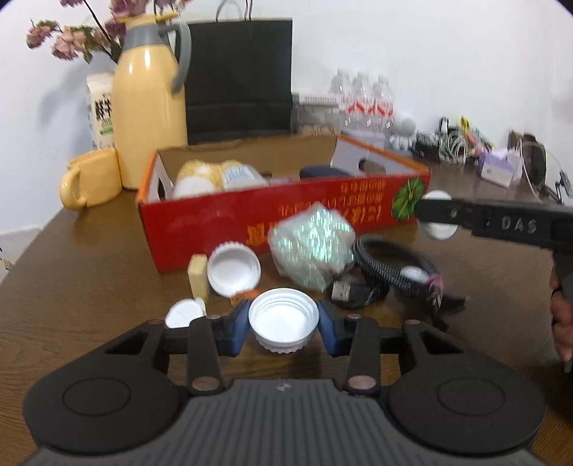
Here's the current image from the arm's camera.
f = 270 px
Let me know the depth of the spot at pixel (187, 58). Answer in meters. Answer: I'd say 0.327 meters.
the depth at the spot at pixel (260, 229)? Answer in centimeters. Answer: Approximately 23.8 centimeters.
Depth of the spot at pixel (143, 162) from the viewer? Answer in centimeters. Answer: 38.8 centimeters.
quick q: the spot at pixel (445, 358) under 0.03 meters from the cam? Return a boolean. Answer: False
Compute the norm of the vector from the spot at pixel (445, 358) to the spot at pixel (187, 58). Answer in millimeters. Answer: Close to 456 millimeters.
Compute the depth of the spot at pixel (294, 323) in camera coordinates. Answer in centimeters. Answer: Around 13.2 centimeters.
